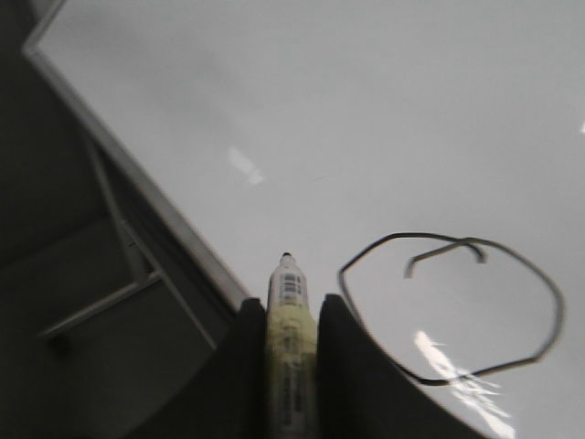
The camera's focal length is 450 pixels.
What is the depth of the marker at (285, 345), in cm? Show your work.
Actual size ≈ 1.1 cm
Endpoints: (266, 346), (315, 345)
Size in pixels = √((315 − 266)² + (346 − 345)²) = 49 px
Distance from the camera = focal length × actual size ÷ size in pixels = 450 × 1.1 ÷ 49 = 10.1 cm
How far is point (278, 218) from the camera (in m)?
0.414
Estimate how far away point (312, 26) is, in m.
0.426
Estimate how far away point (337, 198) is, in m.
0.391
